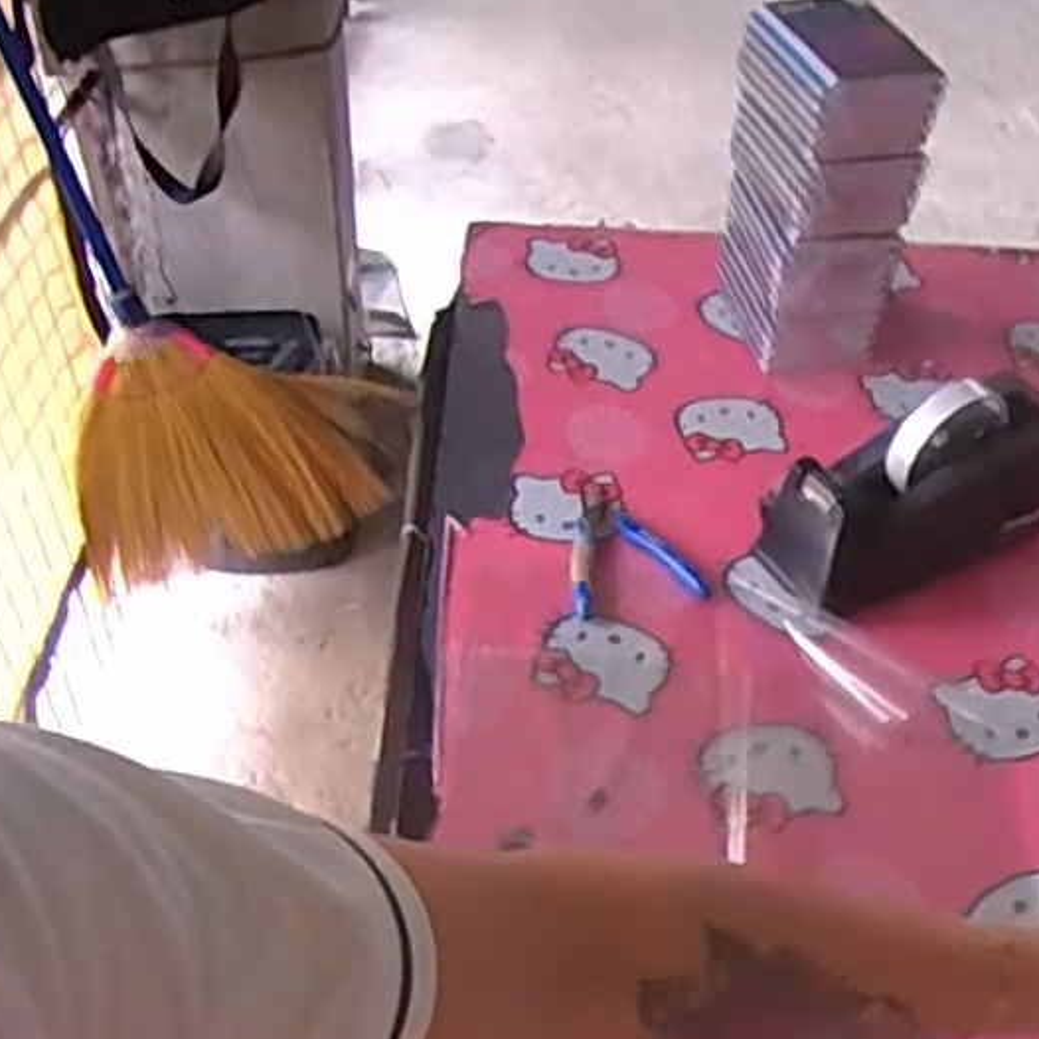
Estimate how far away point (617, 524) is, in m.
0.846
